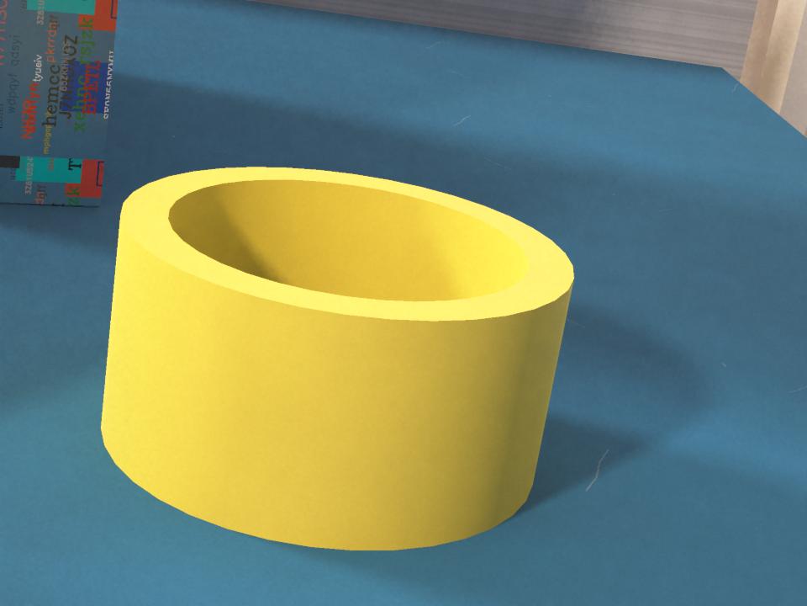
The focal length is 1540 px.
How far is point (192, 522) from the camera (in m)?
0.297
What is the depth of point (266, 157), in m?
0.551
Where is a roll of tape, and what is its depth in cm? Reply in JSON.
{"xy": [329, 372], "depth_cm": 28.2}
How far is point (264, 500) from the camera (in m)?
0.292
